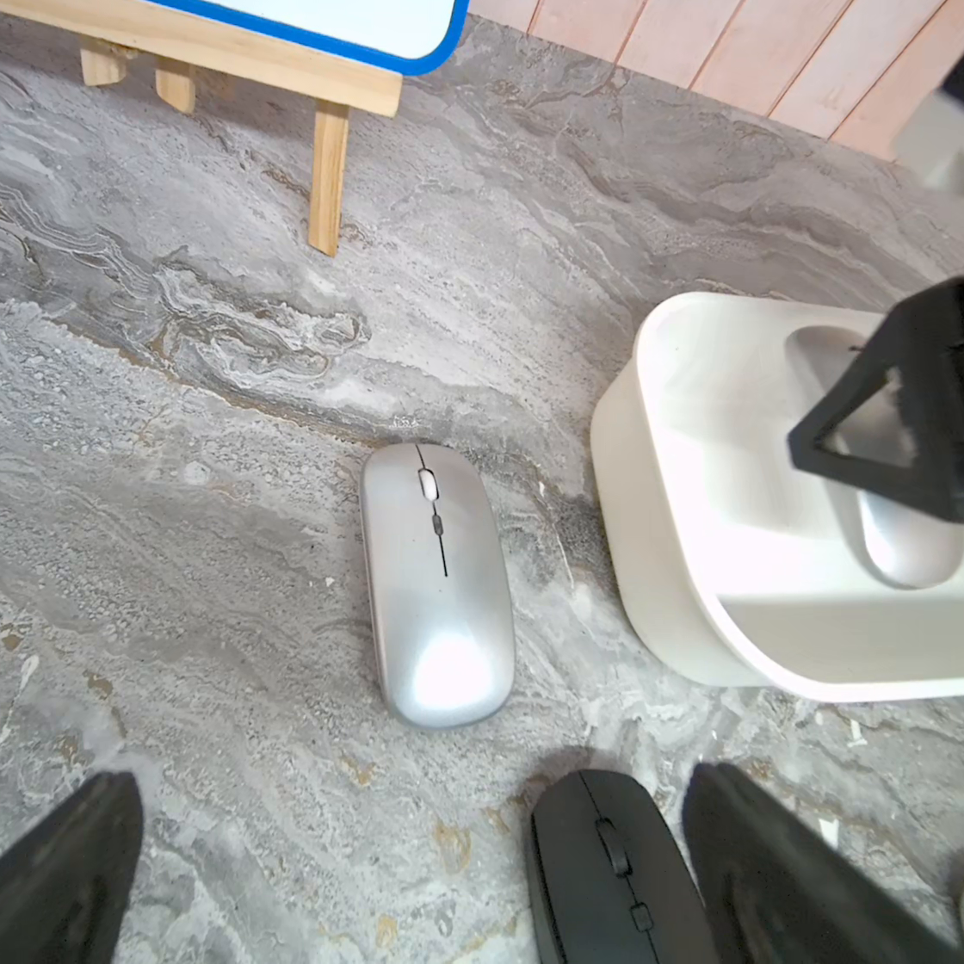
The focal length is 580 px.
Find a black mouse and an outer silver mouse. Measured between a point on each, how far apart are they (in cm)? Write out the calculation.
Black mouse: at (614, 893), depth ≈ 19.2 cm
Outer silver mouse: at (441, 610), depth ≈ 21.6 cm
Offset in the image plane ≈ 9.9 cm
Depth offset = 21.6 − 19.2 = 2.4 cm
Straight-line distance = √(offset in the image plane² + depth offset²) = √(9.9² + 2.4²) = 10.2 cm
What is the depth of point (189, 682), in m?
0.209
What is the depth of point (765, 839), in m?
0.076
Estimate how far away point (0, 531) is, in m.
0.215
